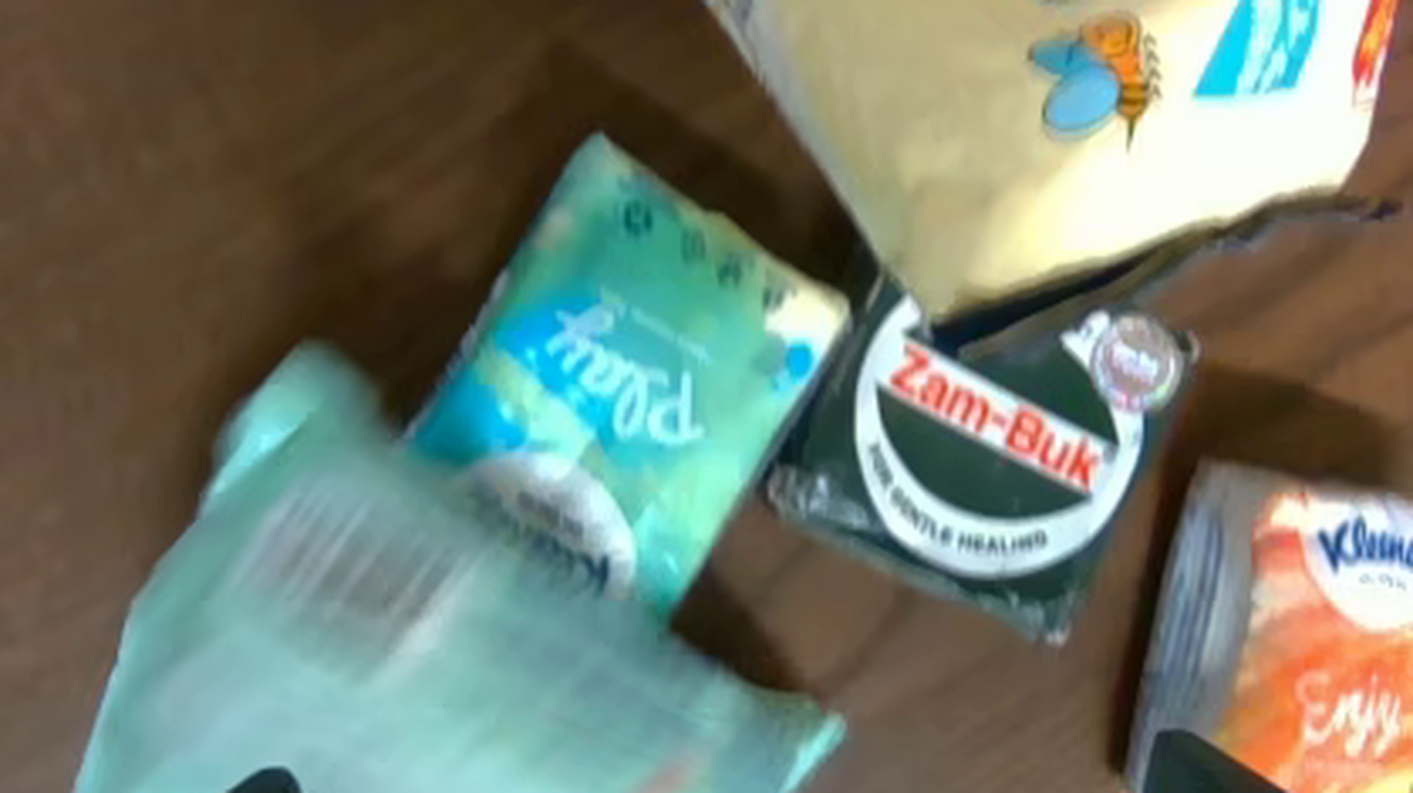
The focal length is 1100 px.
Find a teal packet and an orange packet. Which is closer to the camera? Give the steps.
Teal packet: at (655, 335), depth ≈ 17.3 cm
Orange packet: at (1313, 568), depth ≈ 20.4 cm
Depths: 17.3 < 20.4
Closer to the camera: teal packet
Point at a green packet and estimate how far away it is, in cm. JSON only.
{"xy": [962, 463], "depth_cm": 19.2}
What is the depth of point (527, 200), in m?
0.198
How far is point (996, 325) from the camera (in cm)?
16.3
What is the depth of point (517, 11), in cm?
19.5
